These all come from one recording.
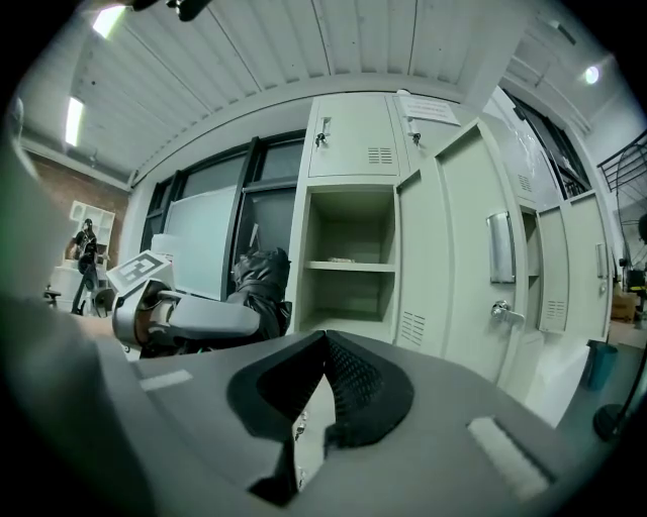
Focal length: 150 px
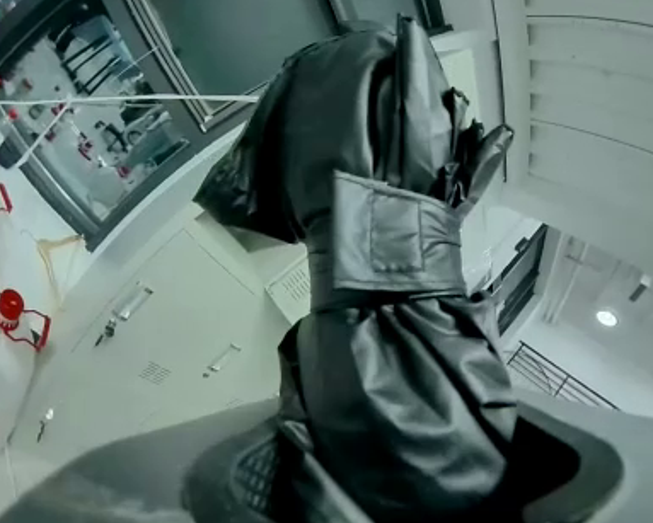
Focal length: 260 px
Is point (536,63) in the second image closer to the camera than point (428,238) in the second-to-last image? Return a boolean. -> false
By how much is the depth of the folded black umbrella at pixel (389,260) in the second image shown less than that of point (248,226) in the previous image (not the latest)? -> 128.4 cm
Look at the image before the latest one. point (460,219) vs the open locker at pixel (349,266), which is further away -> the open locker at pixel (349,266)
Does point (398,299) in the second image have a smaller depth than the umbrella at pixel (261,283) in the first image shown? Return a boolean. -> true
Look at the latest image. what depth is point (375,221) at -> 7.6 cm
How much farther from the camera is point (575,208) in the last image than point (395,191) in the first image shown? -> 85.5 cm
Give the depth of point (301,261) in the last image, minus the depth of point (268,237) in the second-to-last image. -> -67.1 cm
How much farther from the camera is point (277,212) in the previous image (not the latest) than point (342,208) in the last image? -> 125.7 cm
